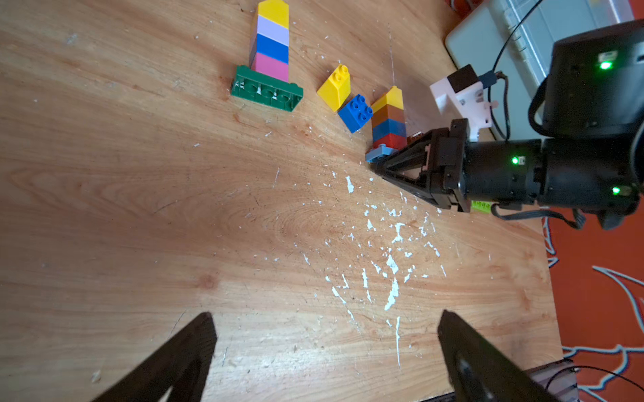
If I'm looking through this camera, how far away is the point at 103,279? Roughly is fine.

~0.16 meters

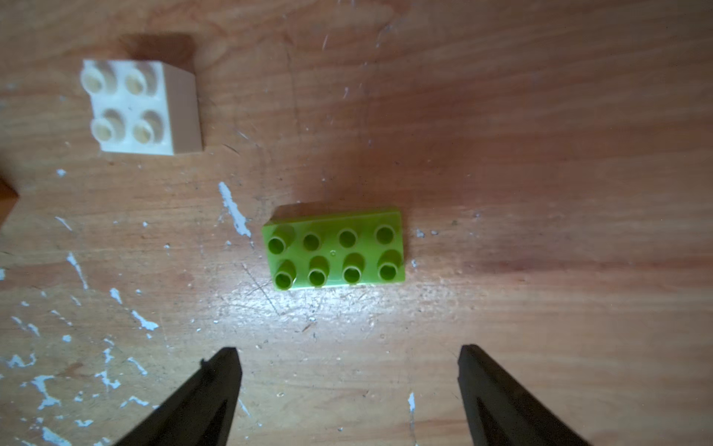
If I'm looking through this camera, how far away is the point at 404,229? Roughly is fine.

~0.12 meters

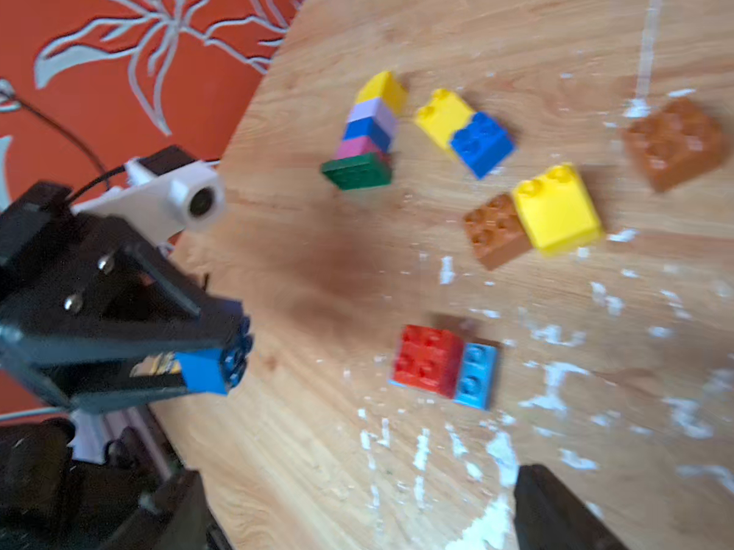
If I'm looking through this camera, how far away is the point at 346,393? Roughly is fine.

~0.29 meters

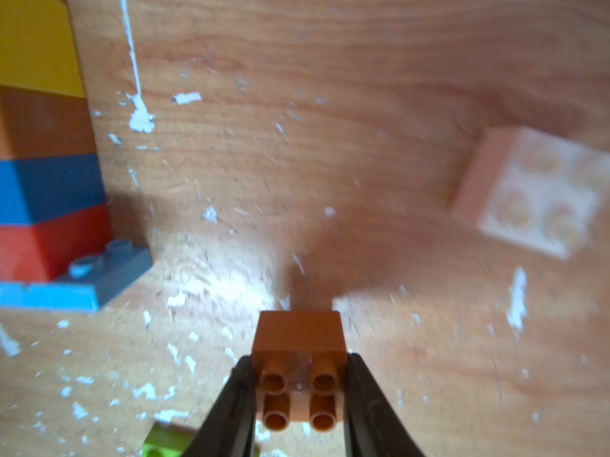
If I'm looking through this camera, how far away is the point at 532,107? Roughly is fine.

~0.09 meters

